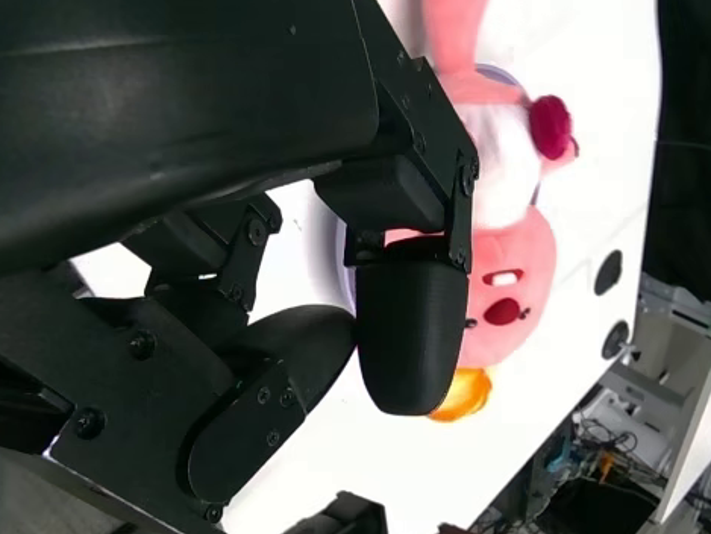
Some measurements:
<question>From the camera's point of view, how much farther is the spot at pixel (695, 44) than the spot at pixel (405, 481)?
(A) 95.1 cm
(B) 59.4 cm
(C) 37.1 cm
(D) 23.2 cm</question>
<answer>D</answer>
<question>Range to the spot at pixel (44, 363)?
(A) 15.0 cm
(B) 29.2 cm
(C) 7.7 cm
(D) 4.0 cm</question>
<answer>C</answer>
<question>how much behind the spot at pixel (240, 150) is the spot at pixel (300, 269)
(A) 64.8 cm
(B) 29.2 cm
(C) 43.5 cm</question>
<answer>B</answer>
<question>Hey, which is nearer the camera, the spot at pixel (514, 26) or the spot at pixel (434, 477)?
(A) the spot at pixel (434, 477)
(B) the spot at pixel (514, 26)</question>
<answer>B</answer>
